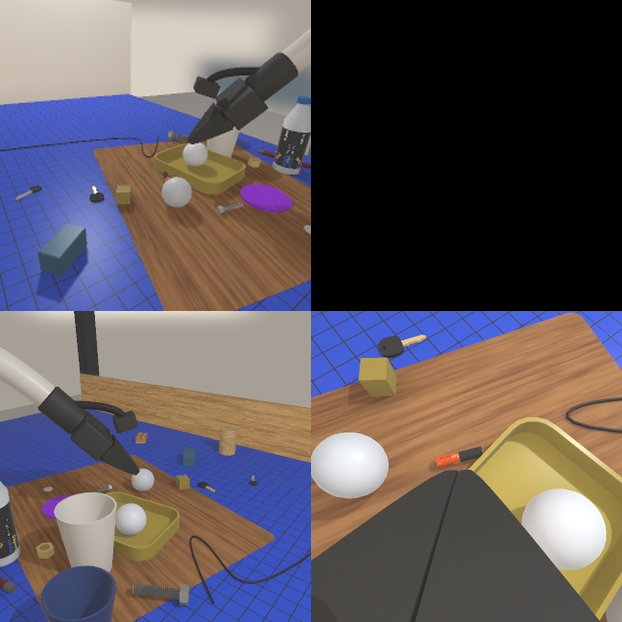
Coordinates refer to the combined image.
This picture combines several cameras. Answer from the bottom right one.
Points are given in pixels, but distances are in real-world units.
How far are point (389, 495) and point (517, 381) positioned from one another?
6.95 inches

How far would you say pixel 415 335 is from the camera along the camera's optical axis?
0.744ft

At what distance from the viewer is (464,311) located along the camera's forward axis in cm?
23.6

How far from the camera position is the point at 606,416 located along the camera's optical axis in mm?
199

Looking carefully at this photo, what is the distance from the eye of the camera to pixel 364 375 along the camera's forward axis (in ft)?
0.604

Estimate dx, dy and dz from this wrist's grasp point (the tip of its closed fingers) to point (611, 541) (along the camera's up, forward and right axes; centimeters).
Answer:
(-6.1, 7.1, 13.2)

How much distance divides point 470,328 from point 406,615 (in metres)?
0.274

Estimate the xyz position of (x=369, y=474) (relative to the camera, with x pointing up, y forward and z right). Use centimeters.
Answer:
(-0.6, 14.5, -7.1)

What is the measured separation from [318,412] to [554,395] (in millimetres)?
247

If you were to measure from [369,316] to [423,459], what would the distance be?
0.191 metres

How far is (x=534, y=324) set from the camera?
0.755 feet

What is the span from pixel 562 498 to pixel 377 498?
156mm

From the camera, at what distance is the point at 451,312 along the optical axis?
0.772ft

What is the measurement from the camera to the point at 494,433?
7.68 inches

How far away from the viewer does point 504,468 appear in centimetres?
18.3

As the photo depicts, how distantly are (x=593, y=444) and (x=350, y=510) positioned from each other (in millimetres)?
242

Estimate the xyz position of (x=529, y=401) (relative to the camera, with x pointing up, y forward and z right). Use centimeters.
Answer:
(7.0, 20.4, 6.8)

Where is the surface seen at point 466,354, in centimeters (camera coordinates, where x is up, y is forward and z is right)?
(12.8, 21.9, 0.0)

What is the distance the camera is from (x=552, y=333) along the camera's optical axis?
8.92 inches
